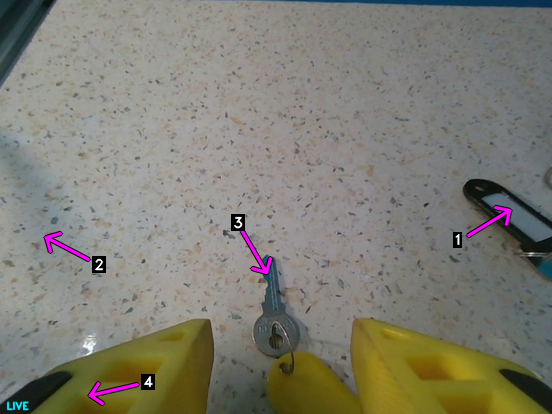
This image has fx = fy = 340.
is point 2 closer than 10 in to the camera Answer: yep
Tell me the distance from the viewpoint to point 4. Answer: 2.3 in
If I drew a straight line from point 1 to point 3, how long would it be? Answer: 4.7 in
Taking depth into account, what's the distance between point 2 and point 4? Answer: 4.3 in
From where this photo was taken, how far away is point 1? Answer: 6.2 in
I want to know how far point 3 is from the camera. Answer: 5.4 in
